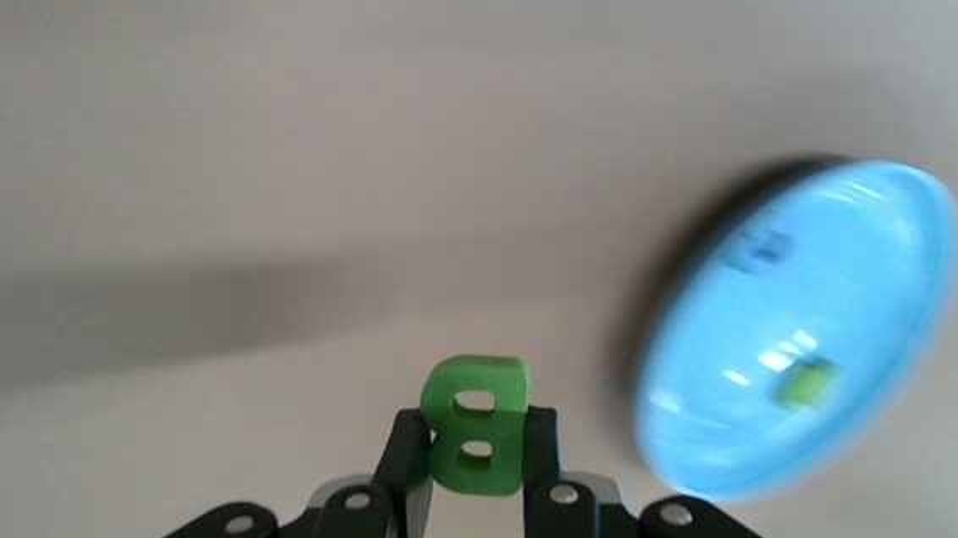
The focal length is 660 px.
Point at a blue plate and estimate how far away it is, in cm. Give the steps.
Position in the image: (852, 256)
Edges: (656, 473), (934, 176)
Apparent size = sqrt((934 - 656)^2 + (473 - 176)^2) = 407 px
Actual size ≈ 19.5 cm
Depth = focal length * actual size / apparent size = 660 * 19.5 / 407 = 31.6 cm
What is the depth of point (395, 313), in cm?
24.4
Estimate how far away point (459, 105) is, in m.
0.221
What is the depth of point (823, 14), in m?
0.273
